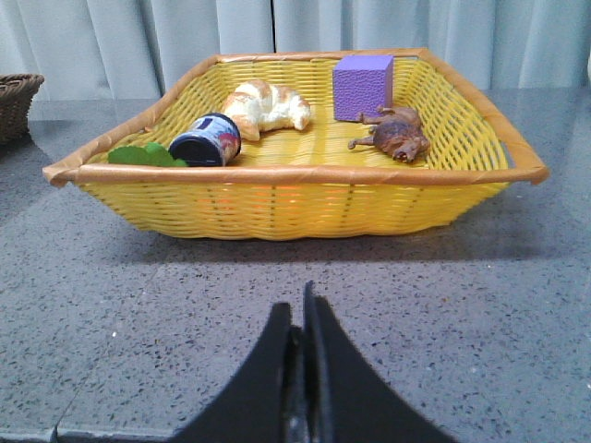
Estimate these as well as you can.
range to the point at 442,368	8.2 inches
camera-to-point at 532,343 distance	8.7 inches
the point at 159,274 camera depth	11.4 inches
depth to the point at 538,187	14.8 inches
